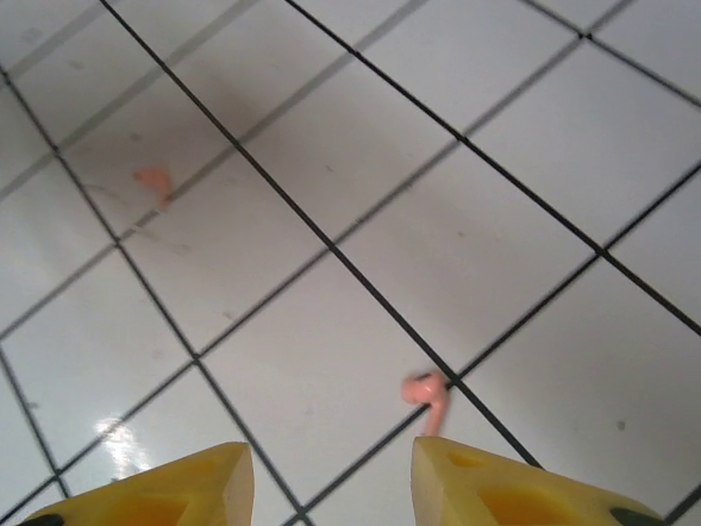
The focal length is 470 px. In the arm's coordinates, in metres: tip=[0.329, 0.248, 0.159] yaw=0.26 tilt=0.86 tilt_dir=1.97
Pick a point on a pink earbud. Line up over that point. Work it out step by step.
Pink earbud: pixel (421, 389)
Going straight down, the gripper lands at: (379, 472)
Offset right in the image ≈ 0.023 m
Offset up in the image ≈ 0.037 m
Image right, in the arm's axes = (cos(yaw), sin(yaw)) = (cos(0.26), sin(0.26)) = (0.966, 0.257)
Image up, in the arm's axes = (-sin(yaw), cos(yaw)) = (-0.257, 0.966)
Move = offset right × image right + offset up × image up = 0.023 × (0.966, 0.257) + 0.037 × (-0.257, 0.966) = (0.013, 0.042) m
Goal = tip + move = (0.329, 0.248) + (0.013, 0.042) = (0.342, 0.290) m
Distance to move = √(0.013² + 0.042²) = 0.044 m
Lined up before the move (within 0.02 m)? 0.044 ≥ 0.02, so no
